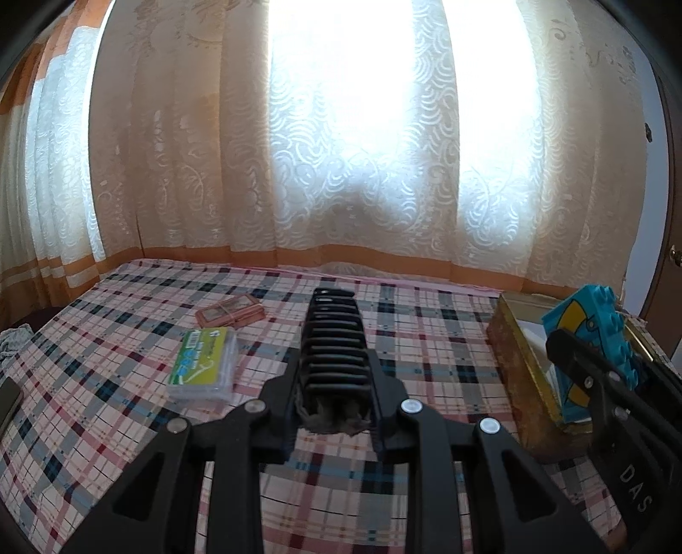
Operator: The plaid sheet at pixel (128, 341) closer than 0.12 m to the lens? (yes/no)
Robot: No
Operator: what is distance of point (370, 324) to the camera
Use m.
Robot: Approx. 0.294 m
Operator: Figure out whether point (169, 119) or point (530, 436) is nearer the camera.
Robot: Point (530, 436)
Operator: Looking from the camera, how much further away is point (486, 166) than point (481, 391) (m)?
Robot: Approx. 0.087 m
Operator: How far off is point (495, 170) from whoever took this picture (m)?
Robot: Approx. 0.283 m
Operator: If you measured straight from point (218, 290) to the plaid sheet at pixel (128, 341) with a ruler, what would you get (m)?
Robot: Approx. 0.150 m
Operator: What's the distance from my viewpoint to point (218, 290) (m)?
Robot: Approx. 0.346 m
